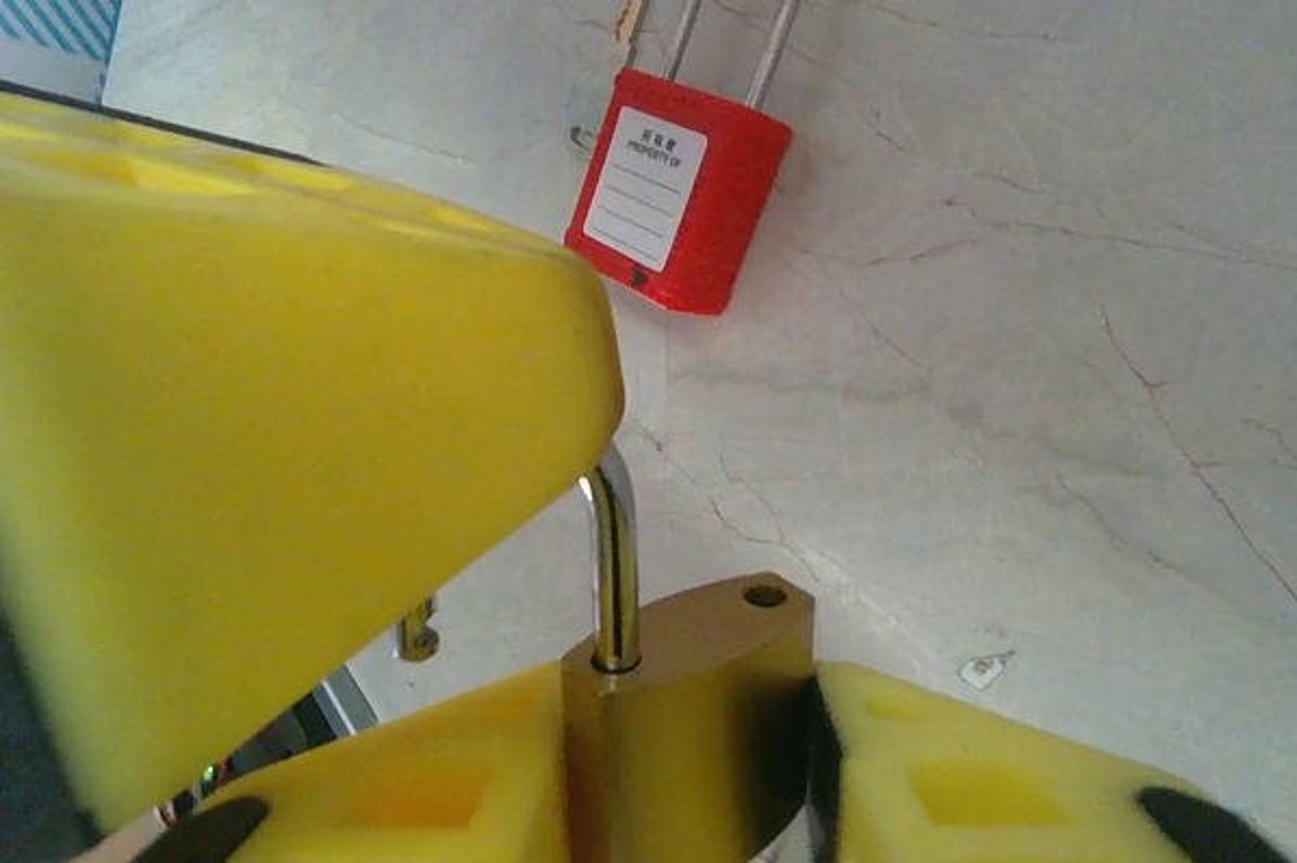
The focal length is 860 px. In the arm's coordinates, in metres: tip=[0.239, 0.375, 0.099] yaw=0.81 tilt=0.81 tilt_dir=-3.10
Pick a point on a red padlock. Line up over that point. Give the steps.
Red padlock: at (677, 187)
Going straight down, the gripper lands at: (697, 705)
Error right in the image: about -0.052 m
Error up in the image: about 0.083 m
Image right, in the arm's axes = (cos(yaw), sin(yaw)) = (cos(0.81), sin(0.81)) = (0.689, 0.724)
Image up, in the arm's axes = (-sin(yaw), cos(yaw)) = (-0.724, 0.689)
Move = error right * image right + error up * image up = -0.052 * (0.689, 0.724) + 0.083 * (-0.724, 0.689) = (-0.096, 0.020) m
New position = tip + move = (0.239, 0.375) + (-0.096, 0.020) = (0.143, 0.395) m
Distance to move = sqrt((-0.096)^2 + 0.020^2) = 0.098 m
Lined up already (within 0.02 m)? 0.098 >= 0.02, so no
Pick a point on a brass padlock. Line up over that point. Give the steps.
Brass padlock: at (684, 716)
Going straight down, the gripper lands at: (697, 705)
Error right in the image: about 0.007 m
Error up in the image: about 0.003 m
Image right, in the arm's axes = (cos(yaw), sin(yaw)) = (cos(0.81), sin(0.81)) = (0.689, 0.724)
Image up, in the arm's axes = (-sin(yaw), cos(yaw)) = (-0.724, 0.689)
Move = error right * image right + error up * image up = 0.007 * (0.689, 0.724) + 0.003 * (-0.724, 0.689) = (0.003, 0.007) m
New position = tip + move = (0.239, 0.375) + (0.003, 0.007) = (0.242, 0.382) m
Distance to move = sqrt(0.003^2 + 0.007^2) = 0.008 m
Lined up already (within 0.02 m)? 0.008 < 0.02, so yes
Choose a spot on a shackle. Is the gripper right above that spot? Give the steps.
Shackle: at (614, 554)
Going straight down, the gripper lands at: (697, 705)
Error right in the image: about 0.007 m (measured parallel to the ground, though from here the point appears left of the landing spot)
Error up in the image: about 0.019 m
Image right, in the arm's axes = (cos(yaw), sin(yaw)) = (cos(0.81), sin(0.81)) = (0.689, 0.724)
Image up, in the arm's axes = (-sin(yaw), cos(yaw)) = (-0.724, 0.689)
Move = error right * image right + error up * image up = 0.007 * (0.689, 0.724) + 0.019 * (-0.724, 0.689) = (-0.009, 0.018) m
New position = tip + move = (0.239, 0.375) + (-0.009, 0.018) = (0.230, 0.393) m
Distance to move = sqrt((-0.009)^2 + 0.018^2) = 0.02012 m
Lined up (within 0.02 m)? 0.02012 >= 0.02, so no
